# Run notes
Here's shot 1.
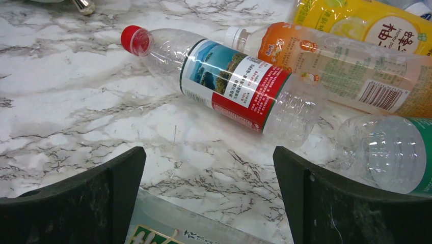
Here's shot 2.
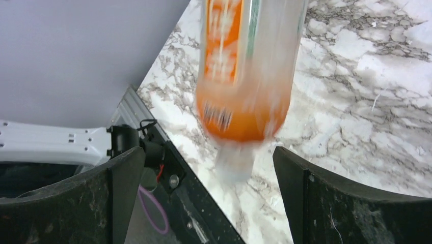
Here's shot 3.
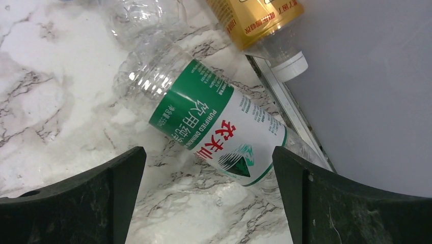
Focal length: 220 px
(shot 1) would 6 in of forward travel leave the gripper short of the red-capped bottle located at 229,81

No

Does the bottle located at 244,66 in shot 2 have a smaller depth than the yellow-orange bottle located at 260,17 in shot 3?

Yes

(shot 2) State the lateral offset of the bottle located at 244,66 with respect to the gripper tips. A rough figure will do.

Right 1 in

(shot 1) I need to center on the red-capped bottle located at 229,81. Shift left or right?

Right

